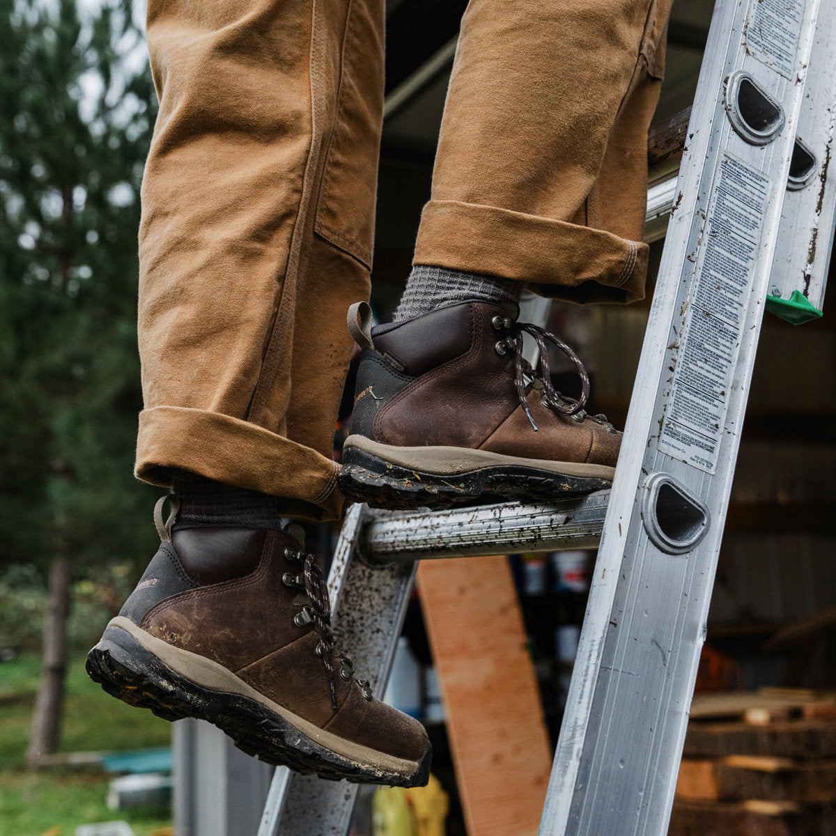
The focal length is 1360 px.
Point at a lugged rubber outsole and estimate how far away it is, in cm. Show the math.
Pixel: (228, 715)
Endpoints: (88, 655), (421, 785)
Size in the image = √((421 − 88)² + (785 − 655)²) = 357 px
Actual size ≈ 30.6 cm
Depth = focal length × actual size ÷ size in the image = 1360 × 30.6 ÷ 357 = 116.6 cm
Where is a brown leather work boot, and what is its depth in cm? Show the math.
Pixel: (252, 659)
Endpoints: (139, 581), (426, 777)
Size in the image = √((426 − 139)² + (777 − 581)²) = 348 px
Actual size ≈ 30.3 cm
Depth = focal length × actual size ÷ size in the image = 1360 × 30.3 ÷ 348 = 118.4 cm
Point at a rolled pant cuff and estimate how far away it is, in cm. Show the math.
Pixel: (533, 251)
Endpoints: (419, 227), (645, 276)
Size in the image = √((645 − 419)² + (276 − 227)²) = 231 px
Actual size ≈ 19.8 cm
Depth = focal length × actual size ÷ size in the image = 1360 × 19.8 ÷ 231 = 116.6 cm
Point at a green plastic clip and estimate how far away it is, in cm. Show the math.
Pixel: (793, 308)
Endpoints: (766, 302), (823, 314)
Size in the image = √((823 − 766)² + (314 − 302)²) = 58 px
Actual size ≈ 5.0 cm
Depth = focal length × actual size ÷ size in the image = 1360 × 5.0 ÷ 58 = 117.2 cm
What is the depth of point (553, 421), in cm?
120.8
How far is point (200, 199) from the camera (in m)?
1.21
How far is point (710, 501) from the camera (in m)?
1.09
